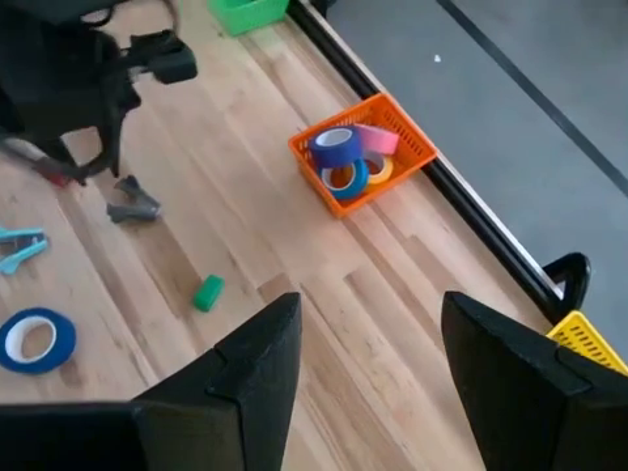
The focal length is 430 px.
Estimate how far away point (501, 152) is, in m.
1.72
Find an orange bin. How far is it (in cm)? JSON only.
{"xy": [377, 111], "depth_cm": 56.3}
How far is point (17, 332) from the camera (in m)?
0.41
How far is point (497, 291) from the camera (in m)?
0.53
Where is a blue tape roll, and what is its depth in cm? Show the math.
Location: (32, 318)
Edge pixels: (35, 308), (35, 373)
Apparent size = 373 - 308 = 65 px
True size ≈ 6.3 cm
Distance = focal length · true size / apparent size = 430 · 6.3 / 65 = 41.7 cm
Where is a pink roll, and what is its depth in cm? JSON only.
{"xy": [380, 141], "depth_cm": 52.9}
